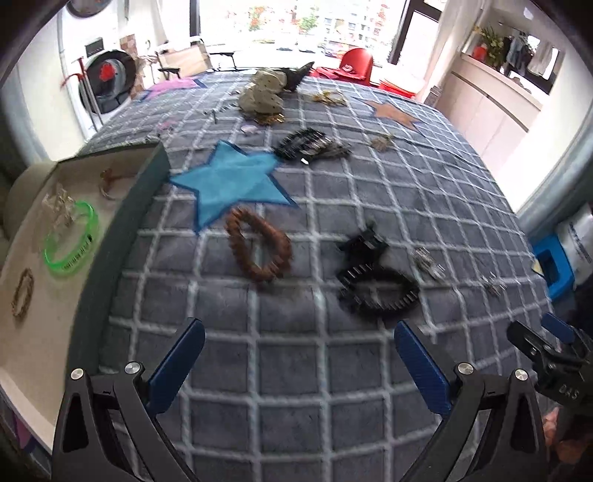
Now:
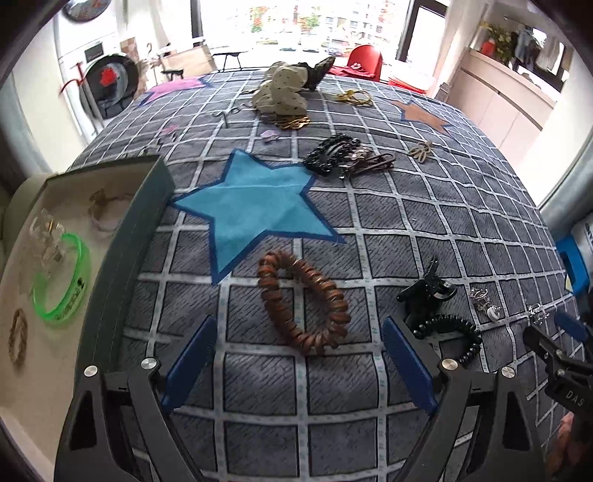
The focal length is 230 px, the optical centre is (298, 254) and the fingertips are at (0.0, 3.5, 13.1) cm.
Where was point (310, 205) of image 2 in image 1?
[274, 181]
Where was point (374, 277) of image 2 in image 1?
[319, 232]
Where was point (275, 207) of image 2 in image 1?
[247, 182]
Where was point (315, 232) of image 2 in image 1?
[275, 200]
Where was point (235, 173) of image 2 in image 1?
[218, 159]
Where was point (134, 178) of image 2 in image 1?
[137, 161]
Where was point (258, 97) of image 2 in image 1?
[243, 98]
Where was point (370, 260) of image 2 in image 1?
[318, 221]
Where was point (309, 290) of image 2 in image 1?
[266, 239]
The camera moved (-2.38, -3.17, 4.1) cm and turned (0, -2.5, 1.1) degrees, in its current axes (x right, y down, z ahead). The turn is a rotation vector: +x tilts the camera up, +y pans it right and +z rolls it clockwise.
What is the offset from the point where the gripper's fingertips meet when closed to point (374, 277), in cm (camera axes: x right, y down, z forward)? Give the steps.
Match in image 1: (319, 232)
Lens distortion: small
With the camera's turn undone = (319, 232) rotated by (0, 2.5, -1.1) degrees = (329, 231)
Shift in y = 231 − 277 = -46 px
Pixels from centre = 231 − 254 = -23 px
Depth = (focal length × move down − pixels from centre × move ahead) ÷ shift = (230 × (-3.17) − (-23) × 4.1) ÷ (-46) = (-729.1 − (-94.3)) ÷ (-46) = -634.8 ÷ (-46) = 13.8 cm
Right of the camera ≈ 4.7 cm
Down from the camera ≈ 1.5 cm
Offset = (right, down, depth) − fingertips = (4.7, 1.5, 13.8) − (0.0, 3.5, 13.1) = (4.7, -2.0, 0.7) cm
Would closing now pinch that exact spot? maybe
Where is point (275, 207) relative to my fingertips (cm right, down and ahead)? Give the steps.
Match in image 1: (247, 182)
Lens distortion: too large to triangulate
Depth by eye ≈ 16.2 cm
Right of the camera = (x − centre x) × depth ÷ focal length = (275 − 298) × 16.2 ÷ 230 = -1.6 cm
Down from the camera = (y − centre y) × depth ÷ focal length = (207 − 254) × 16.2 ÷ 230 = -3.3 cm
Offset = (right, down, depth) − fingertips = (-1.6, -3.3, 16.2) − (0.0, 3.5, 13.1) = (-1.6, -6.8, 3.1) cm
Would closing now pinch that exact spot? no
